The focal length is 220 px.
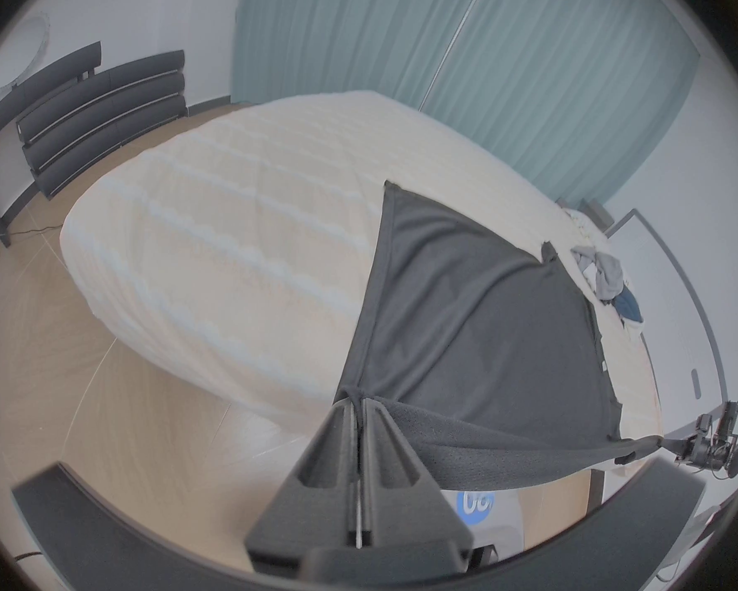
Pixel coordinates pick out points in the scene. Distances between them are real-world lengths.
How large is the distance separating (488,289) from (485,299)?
2.2cm

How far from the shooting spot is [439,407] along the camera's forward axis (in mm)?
168

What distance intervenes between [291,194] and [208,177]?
115 mm

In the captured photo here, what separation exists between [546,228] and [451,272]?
66.8 cm

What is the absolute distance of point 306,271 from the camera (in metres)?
0.193

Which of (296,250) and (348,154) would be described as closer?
(296,250)

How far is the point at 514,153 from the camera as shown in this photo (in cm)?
120.8

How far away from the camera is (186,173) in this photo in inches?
7.82

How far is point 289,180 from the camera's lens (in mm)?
253

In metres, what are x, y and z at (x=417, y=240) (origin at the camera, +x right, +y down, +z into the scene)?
(0.062, -0.070, 0.269)

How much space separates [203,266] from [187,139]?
28.0 cm

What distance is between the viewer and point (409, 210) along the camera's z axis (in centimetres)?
29.7

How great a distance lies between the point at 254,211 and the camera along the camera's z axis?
0.207 metres

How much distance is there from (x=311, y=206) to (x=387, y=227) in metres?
0.097

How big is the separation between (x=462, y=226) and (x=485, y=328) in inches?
7.07

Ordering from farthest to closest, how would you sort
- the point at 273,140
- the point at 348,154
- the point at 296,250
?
the point at 348,154, the point at 273,140, the point at 296,250

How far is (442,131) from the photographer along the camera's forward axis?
83.4 centimetres

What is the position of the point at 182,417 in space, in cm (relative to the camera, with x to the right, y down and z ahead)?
(-44.4, 29.8, 37.1)

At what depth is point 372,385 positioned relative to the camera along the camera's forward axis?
0.160m

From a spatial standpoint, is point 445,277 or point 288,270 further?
point 445,277

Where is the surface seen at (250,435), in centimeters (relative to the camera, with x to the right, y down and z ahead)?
(-28.0, 33.7, 42.1)

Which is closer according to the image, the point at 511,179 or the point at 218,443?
the point at 218,443

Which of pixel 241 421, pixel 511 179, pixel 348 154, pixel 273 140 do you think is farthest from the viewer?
pixel 511 179
